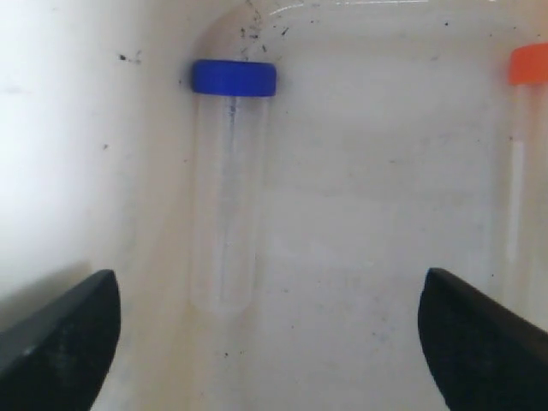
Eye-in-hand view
the blue cap at (217, 77) target offset from the jaw tips: left 2 cm / up 5 cm / forward 7 cm
the orange-red cap at (529, 59) from fingertips, gripper axes: right 9 cm / up 6 cm / forward 6 cm
